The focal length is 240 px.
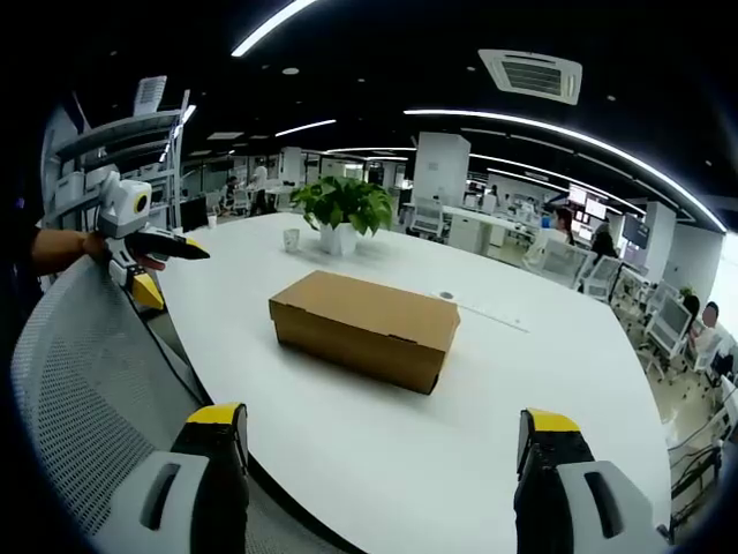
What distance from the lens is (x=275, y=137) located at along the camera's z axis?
5.19 metres

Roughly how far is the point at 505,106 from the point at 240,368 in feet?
14.41

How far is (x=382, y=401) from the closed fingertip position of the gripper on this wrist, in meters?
0.23

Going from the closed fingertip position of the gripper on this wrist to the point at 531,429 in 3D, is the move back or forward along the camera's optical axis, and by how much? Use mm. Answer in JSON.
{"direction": "back", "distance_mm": 48}

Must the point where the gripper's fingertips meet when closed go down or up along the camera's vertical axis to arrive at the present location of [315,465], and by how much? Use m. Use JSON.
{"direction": "down", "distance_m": 0.141}

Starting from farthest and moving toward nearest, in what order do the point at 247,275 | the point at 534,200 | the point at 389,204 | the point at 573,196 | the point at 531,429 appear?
the point at 534,200
the point at 573,196
the point at 389,204
the point at 247,275
the point at 531,429

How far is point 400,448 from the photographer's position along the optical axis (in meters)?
0.26

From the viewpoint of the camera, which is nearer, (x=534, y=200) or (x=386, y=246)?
(x=386, y=246)

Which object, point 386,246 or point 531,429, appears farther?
point 386,246

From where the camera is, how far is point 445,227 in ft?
11.03

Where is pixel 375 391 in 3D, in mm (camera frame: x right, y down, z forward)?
(-8, 143, 346)

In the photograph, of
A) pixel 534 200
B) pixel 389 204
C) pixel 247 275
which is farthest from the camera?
pixel 534 200

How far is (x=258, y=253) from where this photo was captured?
2.829ft

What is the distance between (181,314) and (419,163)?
5819 mm

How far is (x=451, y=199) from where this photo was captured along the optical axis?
5.15 m

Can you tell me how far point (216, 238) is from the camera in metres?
1.06

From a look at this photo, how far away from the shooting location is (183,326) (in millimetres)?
413

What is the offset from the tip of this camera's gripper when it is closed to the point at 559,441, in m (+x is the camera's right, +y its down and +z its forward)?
(0.060, 0.002, -0.064)

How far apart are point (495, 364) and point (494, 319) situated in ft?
0.62

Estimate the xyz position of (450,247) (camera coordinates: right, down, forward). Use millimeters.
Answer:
(356, -249, 1195)

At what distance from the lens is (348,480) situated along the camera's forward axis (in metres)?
0.21

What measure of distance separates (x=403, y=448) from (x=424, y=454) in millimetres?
29

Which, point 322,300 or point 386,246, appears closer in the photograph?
point 322,300

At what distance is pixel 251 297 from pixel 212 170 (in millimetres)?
6893

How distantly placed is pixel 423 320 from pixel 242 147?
288.18 inches

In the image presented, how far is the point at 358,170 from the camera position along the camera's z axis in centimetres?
555.1

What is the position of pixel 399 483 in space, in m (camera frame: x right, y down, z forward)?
(0.021, 0.211, 0.216)
